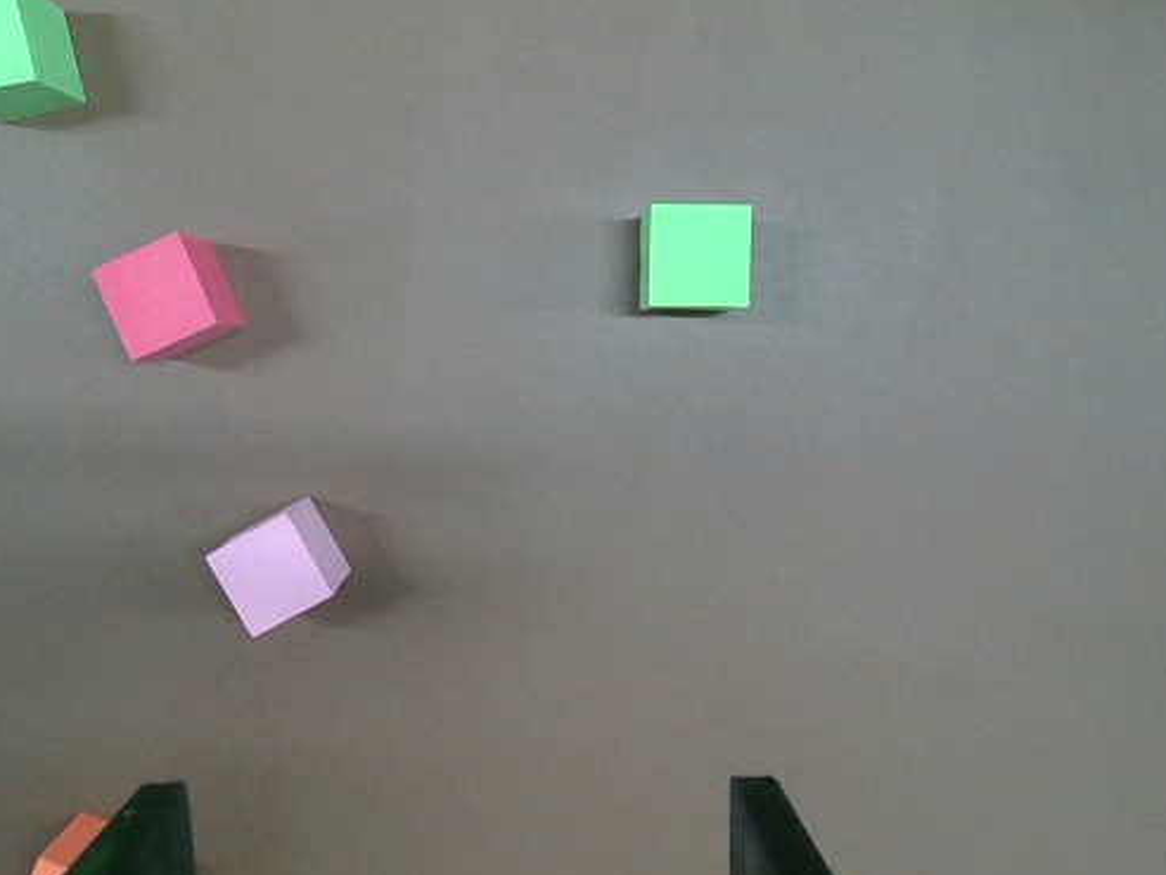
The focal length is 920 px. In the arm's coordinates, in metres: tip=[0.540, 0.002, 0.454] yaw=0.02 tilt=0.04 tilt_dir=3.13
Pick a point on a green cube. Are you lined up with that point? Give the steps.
Green cube: at (695, 245)
Spot straight below the gripper: (531, 466)
Error right in the image ~ 0.100 m
Error up in the image ~ 0.139 m
Image right, in the arm's axes = (cos(yaw), sin(yaw)) = (cos(0.02), sin(0.02)) = (1.000, 0.020)
Image up, in the arm's axes = (-sin(yaw), cos(yaw)) = (-0.020, 1.000)
Move = error right * image right + error up * image up = 0.100 * (1.000, 0.020) + 0.139 * (-0.020, 1.000) = (0.097, 0.141) m
Goal = tip + move = (0.540, 0.002) + (0.097, 0.141) = (0.637, 0.143) m
Distance to move = sqrt(0.097**2 + 0.141**2) = 0.171 m
Lined up (within 0.02 m)? 0.171 >= 0.02, so no
